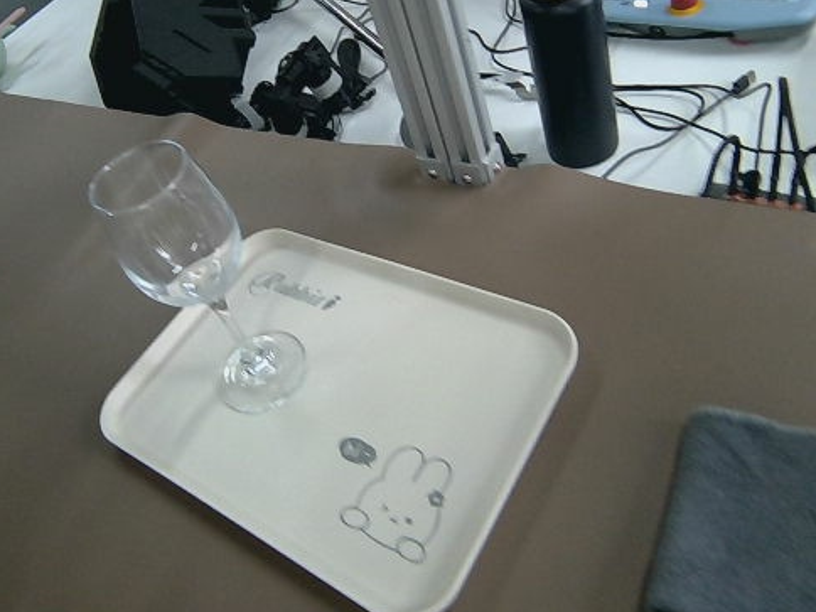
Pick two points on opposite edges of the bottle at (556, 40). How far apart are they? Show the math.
Physical span ≈ 6.9 cm
Edges: (528, 45), (606, 32)
Span in pixels = √((606 - 528)² + (45 - 32)²) = 79 px
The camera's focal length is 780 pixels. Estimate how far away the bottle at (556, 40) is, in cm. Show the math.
Distance from the camera = focal length · physical span / span in pixels = 780 · 6.9 / 79 = 68.1 cm
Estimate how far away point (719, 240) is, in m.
0.536
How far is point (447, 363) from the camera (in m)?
0.532
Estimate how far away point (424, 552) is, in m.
0.445
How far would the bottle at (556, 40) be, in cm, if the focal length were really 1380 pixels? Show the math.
Distance from the camera = focal length · physical span / span in pixels = 1380 · 6.9 / 79 = 120.5 cm
